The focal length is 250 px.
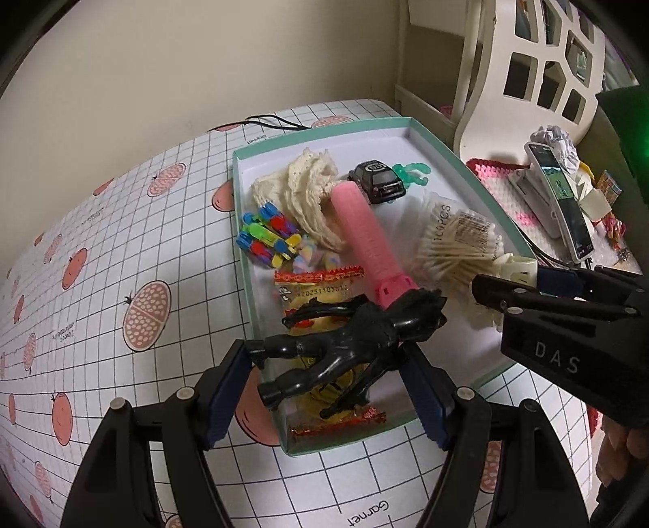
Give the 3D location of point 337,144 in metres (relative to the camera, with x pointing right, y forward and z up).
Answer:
(0.017, 0.272, 0.164)

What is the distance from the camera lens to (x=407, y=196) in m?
0.227

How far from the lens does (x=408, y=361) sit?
0.321 ft

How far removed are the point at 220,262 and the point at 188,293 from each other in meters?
0.040

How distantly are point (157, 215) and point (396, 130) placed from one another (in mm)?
321

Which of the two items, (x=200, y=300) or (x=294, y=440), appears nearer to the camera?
(x=294, y=440)

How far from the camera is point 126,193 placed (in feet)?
0.952

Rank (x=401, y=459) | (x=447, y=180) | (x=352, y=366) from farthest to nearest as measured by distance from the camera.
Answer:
(x=447, y=180) → (x=401, y=459) → (x=352, y=366)

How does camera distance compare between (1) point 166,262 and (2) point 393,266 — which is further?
(1) point 166,262

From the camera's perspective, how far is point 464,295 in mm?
171

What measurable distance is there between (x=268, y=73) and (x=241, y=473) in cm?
55.9

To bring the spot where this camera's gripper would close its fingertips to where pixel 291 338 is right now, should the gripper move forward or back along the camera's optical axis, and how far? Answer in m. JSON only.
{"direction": "back", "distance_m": 0.020}

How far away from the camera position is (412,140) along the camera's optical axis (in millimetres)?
276

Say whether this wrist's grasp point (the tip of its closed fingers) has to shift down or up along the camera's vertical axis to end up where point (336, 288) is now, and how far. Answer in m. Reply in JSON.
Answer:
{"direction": "up", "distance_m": 0.030}

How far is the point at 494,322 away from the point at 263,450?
0.181 meters

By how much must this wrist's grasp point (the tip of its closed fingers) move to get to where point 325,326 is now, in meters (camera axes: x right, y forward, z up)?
(0.001, 0.007, 0.009)

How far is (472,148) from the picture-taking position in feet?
0.823

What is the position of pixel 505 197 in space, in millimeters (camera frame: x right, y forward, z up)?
(234, 245, 106)

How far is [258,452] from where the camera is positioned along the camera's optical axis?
5.26 inches

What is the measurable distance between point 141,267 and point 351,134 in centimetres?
28.6

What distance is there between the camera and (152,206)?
0.856 feet

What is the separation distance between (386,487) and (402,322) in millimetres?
117

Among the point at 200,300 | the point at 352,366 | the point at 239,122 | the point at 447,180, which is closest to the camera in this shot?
the point at 352,366

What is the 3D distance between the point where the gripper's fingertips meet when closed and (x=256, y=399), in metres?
0.068

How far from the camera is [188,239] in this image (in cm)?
22.5

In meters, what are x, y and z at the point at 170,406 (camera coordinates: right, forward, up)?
(-0.052, 0.064, -0.043)

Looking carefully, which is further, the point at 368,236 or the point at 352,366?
the point at 368,236
